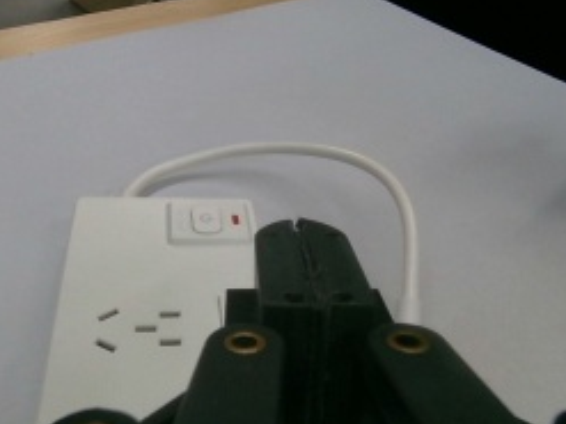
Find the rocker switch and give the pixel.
(209, 221)

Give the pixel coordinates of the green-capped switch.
No green-capped switch visible

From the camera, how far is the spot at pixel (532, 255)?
29.1 cm

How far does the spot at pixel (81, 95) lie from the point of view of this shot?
33.5 cm

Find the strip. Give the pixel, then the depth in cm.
(124, 303), 18.8 cm

